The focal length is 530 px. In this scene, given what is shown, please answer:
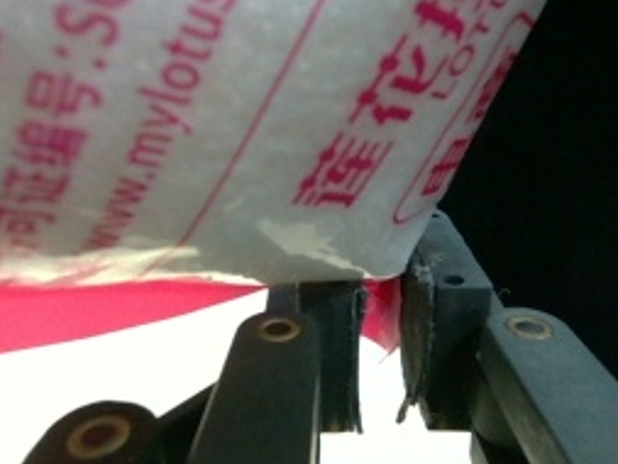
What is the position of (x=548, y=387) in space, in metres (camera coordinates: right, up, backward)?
(0.027, -0.018, -0.060)

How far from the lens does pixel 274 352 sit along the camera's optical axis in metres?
0.066

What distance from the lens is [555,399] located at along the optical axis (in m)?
0.058

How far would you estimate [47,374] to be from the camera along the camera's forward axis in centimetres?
19.8

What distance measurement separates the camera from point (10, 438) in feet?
0.562

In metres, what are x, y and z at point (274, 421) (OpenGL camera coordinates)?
(-0.003, -0.019, -0.055)

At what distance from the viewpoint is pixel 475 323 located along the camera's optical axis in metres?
0.076

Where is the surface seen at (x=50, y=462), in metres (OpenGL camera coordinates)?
(-0.026, -0.023, -0.055)

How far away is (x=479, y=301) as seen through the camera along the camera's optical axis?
75 mm

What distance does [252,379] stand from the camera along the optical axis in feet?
0.203

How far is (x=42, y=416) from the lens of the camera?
0.182 metres

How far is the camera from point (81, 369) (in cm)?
20.6
